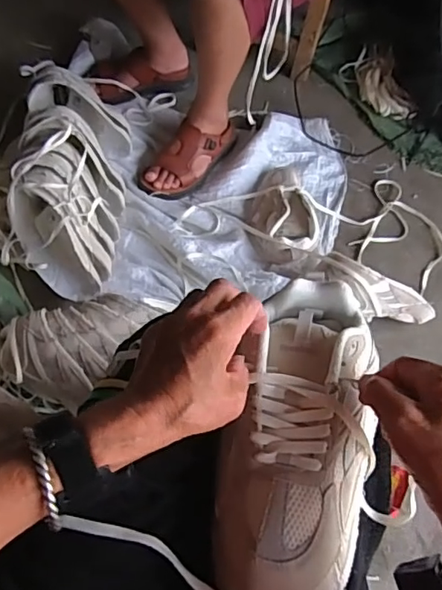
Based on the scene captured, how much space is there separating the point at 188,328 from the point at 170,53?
1189 mm

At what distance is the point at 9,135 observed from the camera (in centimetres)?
132.6

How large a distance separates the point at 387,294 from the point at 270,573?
766mm

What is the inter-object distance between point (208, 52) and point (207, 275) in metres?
0.432

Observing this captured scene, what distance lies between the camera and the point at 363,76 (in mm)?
1486

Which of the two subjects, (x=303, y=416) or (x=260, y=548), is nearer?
(x=260, y=548)

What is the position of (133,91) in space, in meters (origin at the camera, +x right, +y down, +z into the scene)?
(-0.233, -0.539, 1.393)

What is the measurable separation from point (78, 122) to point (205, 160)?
11.81 inches

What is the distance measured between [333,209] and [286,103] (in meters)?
0.369

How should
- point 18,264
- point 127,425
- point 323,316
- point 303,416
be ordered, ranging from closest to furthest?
point 127,425
point 303,416
point 323,316
point 18,264

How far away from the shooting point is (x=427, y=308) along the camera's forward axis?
3.586 feet

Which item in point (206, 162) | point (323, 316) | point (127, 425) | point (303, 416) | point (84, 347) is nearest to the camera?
point (127, 425)

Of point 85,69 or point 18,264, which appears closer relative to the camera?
point 18,264

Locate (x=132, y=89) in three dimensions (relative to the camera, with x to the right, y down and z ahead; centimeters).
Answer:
(-23.4, -54.3, 138.7)

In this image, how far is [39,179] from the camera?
3.403 feet

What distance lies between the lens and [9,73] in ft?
4.992

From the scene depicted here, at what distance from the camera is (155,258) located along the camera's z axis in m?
1.147

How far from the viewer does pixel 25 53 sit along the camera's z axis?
5.188ft

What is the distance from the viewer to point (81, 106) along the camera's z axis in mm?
1352

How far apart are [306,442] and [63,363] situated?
22.09 inches

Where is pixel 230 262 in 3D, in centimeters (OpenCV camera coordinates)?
(1.8, -6.8, 110.8)

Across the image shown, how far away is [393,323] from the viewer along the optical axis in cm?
114.7

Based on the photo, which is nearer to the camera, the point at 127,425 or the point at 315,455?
the point at 127,425
